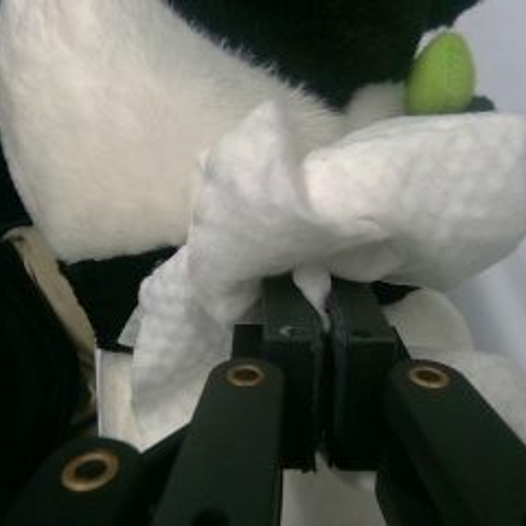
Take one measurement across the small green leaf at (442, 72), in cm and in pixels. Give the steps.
True size ≈ 1.2 cm
Opposite edges: (410, 72), (474, 72)
Size in pixels = 474 - 410 = 64 px
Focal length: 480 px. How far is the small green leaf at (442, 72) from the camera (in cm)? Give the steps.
Distance = focal length · true size / size in pixels = 480 · 1.2 / 64 = 9.0 cm
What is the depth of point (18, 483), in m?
0.321
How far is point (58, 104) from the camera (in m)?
0.139
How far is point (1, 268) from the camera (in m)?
0.402
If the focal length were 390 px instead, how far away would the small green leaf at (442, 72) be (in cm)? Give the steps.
Distance = focal length · true size / size in pixels = 390 · 1.2 / 64 = 7.3 cm
